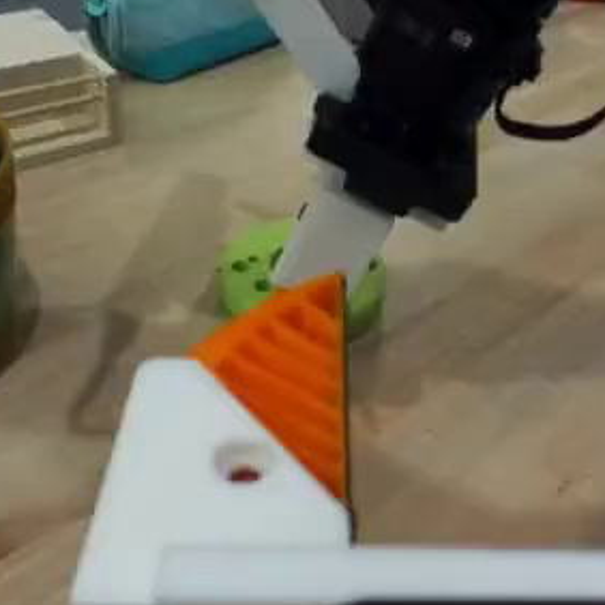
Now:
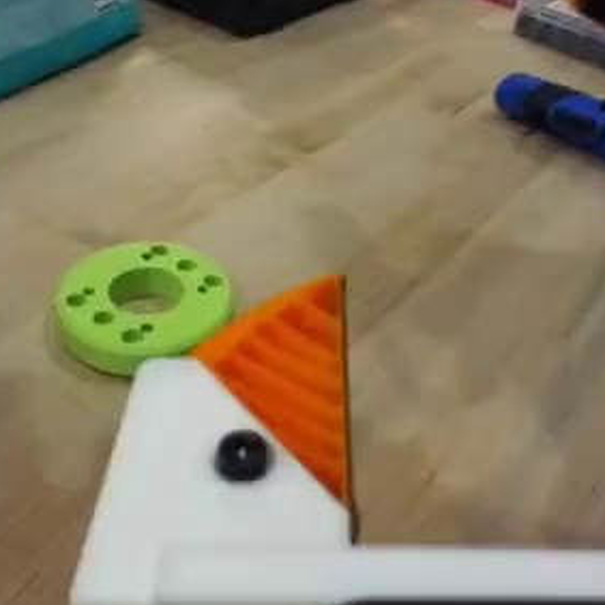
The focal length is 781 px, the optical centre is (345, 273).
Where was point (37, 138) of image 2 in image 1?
[218, 113]
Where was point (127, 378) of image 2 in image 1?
hidden
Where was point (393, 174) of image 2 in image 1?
[555, 183]
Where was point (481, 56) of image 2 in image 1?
out of view
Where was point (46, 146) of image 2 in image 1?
[225, 122]
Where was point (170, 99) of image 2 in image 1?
hidden
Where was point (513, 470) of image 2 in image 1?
out of view
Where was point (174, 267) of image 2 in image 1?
hidden
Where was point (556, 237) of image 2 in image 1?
out of view
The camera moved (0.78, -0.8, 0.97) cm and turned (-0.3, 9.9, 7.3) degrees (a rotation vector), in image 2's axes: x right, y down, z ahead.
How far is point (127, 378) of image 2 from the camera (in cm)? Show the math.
In image 1: hidden, so can't triangulate
Depth ≈ 37.5 cm
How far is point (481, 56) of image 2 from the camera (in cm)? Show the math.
In image 1: out of view, so can't triangulate
Depth ≈ 77.1 cm
